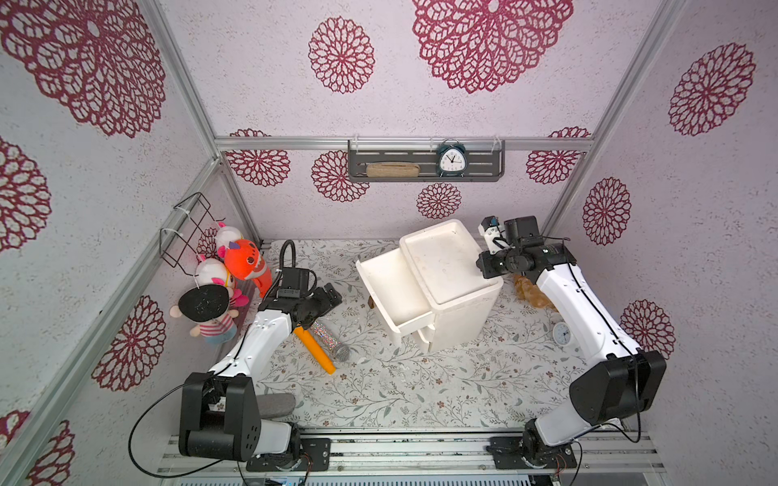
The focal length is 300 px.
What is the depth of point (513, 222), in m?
0.643
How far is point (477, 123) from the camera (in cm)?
91.6
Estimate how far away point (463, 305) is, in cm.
75.4
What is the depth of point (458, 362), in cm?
91.5
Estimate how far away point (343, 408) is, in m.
0.832
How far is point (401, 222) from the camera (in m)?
1.223
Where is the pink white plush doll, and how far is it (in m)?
(214, 271), 0.874 m
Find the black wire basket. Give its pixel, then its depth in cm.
(181, 245), 77.4 cm
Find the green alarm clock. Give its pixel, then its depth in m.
(452, 159), 0.915 m
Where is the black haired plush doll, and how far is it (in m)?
(207, 305), 0.778 m
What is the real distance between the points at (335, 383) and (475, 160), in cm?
79.9
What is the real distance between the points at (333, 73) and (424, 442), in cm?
100.9
